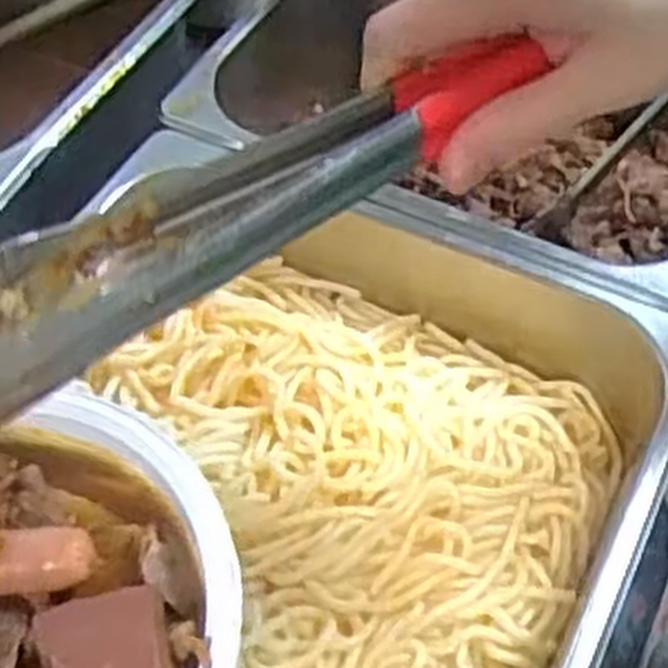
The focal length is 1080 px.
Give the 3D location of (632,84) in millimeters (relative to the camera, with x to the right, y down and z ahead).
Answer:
(93, -78, 330)

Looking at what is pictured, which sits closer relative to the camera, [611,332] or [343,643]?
[343,643]

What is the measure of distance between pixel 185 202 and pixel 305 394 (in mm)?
237

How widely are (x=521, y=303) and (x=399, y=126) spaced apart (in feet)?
0.912

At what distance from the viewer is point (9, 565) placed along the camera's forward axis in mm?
349

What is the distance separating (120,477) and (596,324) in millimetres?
304

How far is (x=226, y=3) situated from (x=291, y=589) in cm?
54.6

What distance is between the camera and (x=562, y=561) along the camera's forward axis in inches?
20.25

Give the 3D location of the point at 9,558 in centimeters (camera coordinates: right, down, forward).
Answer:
(-10.1, 7.0, 34.9)

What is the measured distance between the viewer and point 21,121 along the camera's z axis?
853 mm

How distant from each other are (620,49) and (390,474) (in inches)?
10.42

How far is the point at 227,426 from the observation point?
1.847 ft

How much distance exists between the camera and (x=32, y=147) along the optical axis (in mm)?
608

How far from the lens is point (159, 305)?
321 millimetres

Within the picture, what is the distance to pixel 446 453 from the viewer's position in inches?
21.25

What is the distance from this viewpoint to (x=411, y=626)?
0.492 m

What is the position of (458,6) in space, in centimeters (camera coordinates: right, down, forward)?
(3.8, -10.1, 33.0)

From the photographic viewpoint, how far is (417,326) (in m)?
0.601

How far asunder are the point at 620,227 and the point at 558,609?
0.294m
